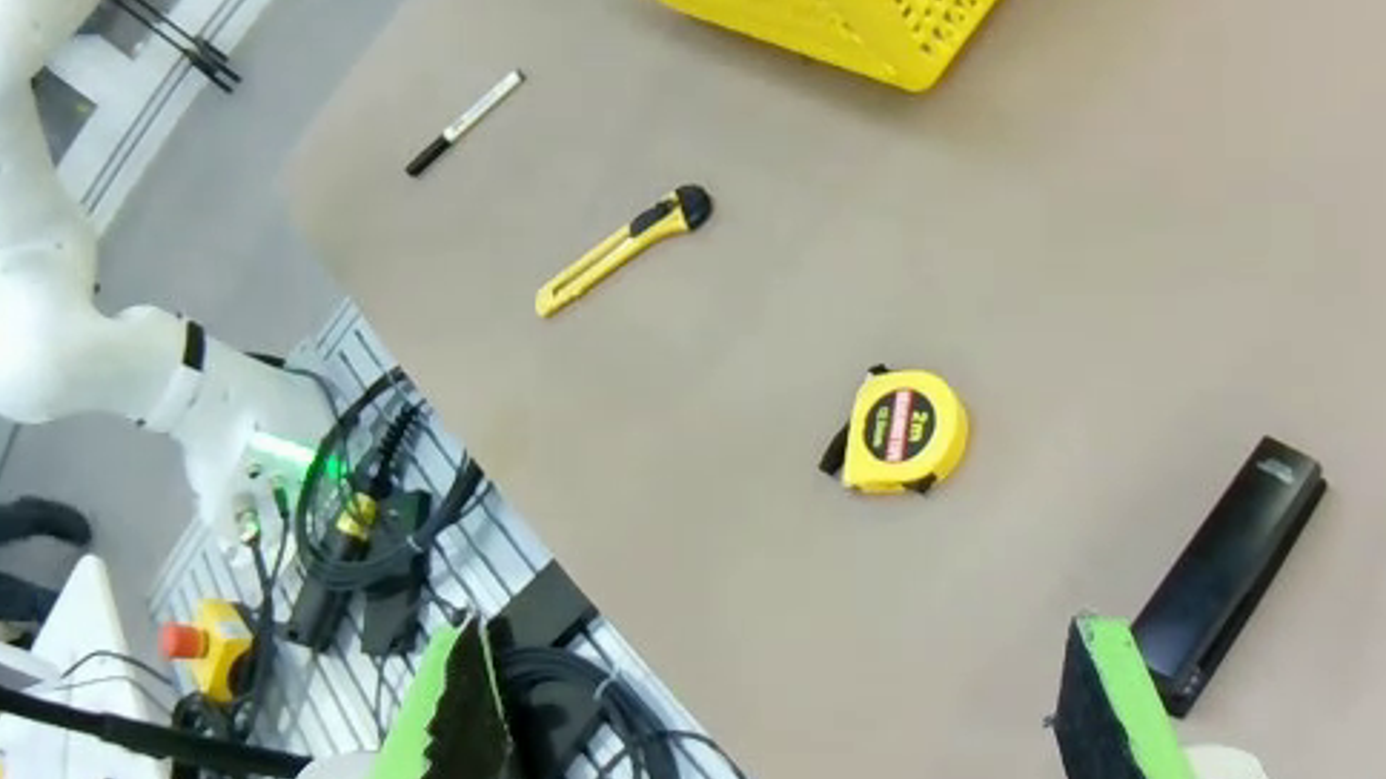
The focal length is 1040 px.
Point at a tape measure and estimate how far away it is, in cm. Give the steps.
Pixel: (900, 439)
Edge pixels: (875, 491), (935, 376)
Size in pixels = sqrt((935 - 875)^2 + (491 - 376)^2) = 130 px
True size ≈ 6.3 cm
Depth = focal length * true size / size in pixels = 1040 * 6.3 / 130 = 50.4 cm
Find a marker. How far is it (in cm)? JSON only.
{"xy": [462, 124], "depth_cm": 87.6}
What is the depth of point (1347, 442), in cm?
40.5
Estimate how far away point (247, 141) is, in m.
3.497
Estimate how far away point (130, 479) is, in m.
2.963
